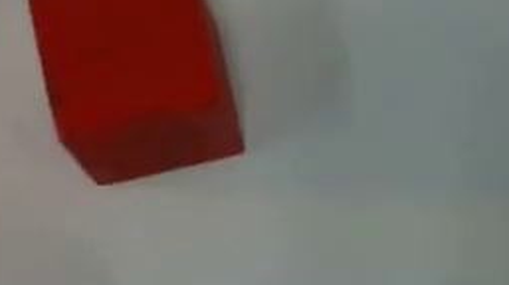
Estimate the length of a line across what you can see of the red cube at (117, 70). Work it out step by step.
Real size: about 5.0 cm
Opposite edges: (46, 87), (220, 47)
Apparent size = sqrt((220 - 46)^2 + (87 - 47)^2) = 179 px
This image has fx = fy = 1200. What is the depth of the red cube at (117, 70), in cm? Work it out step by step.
Distance = focal length * real size / apparent size = 1200 * 5.0 / 179 = 33.5 cm
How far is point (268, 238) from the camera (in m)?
0.384
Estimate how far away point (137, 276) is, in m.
0.382
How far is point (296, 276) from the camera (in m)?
0.381
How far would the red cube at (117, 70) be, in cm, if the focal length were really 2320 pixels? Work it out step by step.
Distance = focal length * real size / apparent size = 2320 * 5.0 / 179 = 64.8 cm
